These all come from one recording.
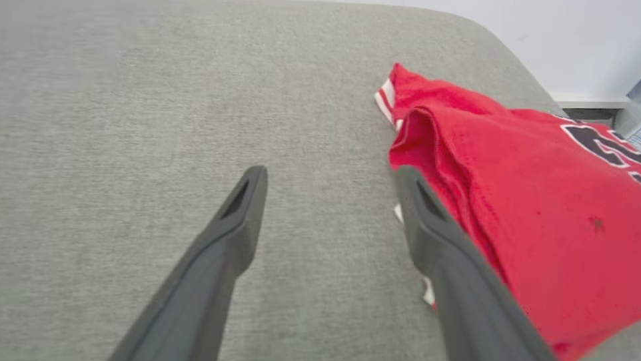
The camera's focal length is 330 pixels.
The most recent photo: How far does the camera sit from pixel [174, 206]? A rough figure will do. 17 centimetres.
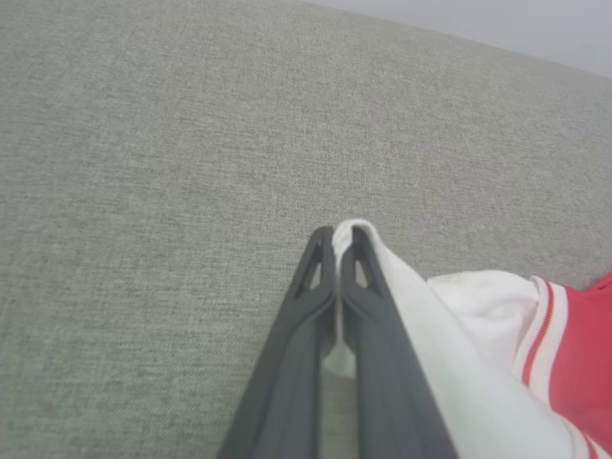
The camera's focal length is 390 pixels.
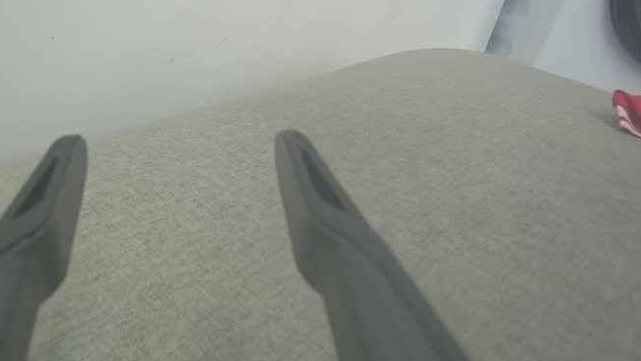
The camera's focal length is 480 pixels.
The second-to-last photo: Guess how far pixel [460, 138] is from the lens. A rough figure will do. 23 centimetres.
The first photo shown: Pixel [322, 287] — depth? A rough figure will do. 16 centimetres.
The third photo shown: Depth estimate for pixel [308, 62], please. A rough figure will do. 62 centimetres.
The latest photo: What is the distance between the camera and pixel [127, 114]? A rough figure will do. 43 centimetres.
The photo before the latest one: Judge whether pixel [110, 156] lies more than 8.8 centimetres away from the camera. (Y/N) Y.
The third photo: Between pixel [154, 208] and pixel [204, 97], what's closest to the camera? Pixel [154, 208].
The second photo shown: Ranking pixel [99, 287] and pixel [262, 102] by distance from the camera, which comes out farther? Pixel [262, 102].
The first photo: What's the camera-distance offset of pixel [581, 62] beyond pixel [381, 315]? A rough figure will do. 49 centimetres.
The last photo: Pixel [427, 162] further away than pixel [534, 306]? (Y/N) Y.
